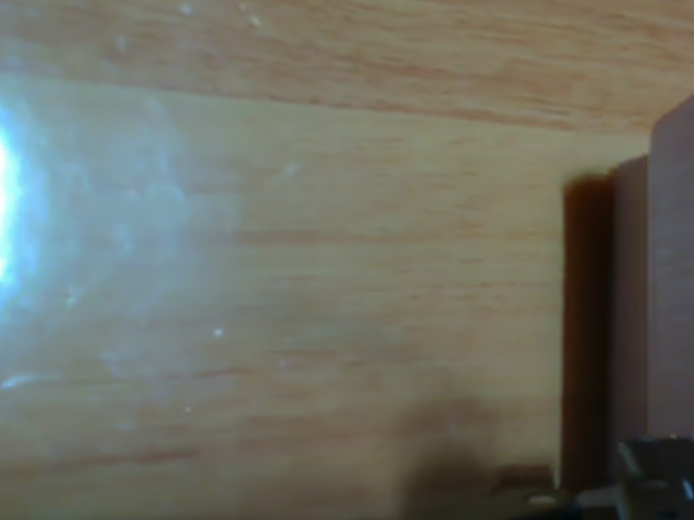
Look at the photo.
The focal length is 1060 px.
Query: How far is the spot at [34, 462] away from the spot at [71, 208]? I need it in millimeters. Roughly is fine. Format: JSON
Result: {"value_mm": 55}
Query: camera to the spot at [212, 158] distance pls
I need it in millimeters. Roughly is fine. Format: JSON
Result: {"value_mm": 255}
Query: How much more depth does the spot at [497, 71] have than the spot at [34, 462]? I need it in millimeters. Roughly is fine. Format: JSON
Result: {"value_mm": 38}
Query: I want to know how far the spot at [278, 274] is from the camera. I need it in millimeters. Roughly is fine. Format: JSON
Result: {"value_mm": 257}
Query: What's the distance from my viewpoint to the spot at [434, 278]? I need it in millimeters. Roughly is fine. Format: JSON
Result: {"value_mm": 267}
Query: What's the distance to the spot at [288, 57] from the camera position? I need it in millimeters. Roughly is fine. Format: JSON
Result: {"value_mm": 262}
Query: Length of the straight line joining the spot at [212, 158] and the spot at [278, 274]? I need it in millimeters. Roughly is fine. Format: JSON
Result: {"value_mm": 31}
